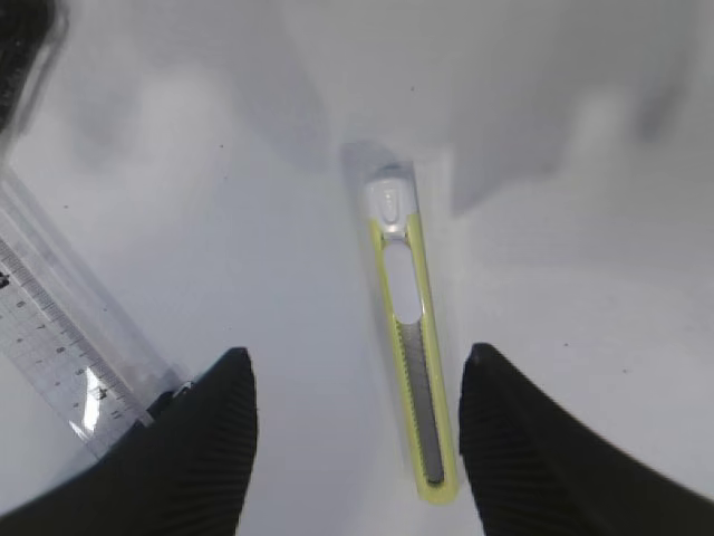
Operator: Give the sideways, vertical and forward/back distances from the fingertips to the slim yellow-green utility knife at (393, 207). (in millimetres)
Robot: right: 12 mm, up: 18 mm, forward: 50 mm
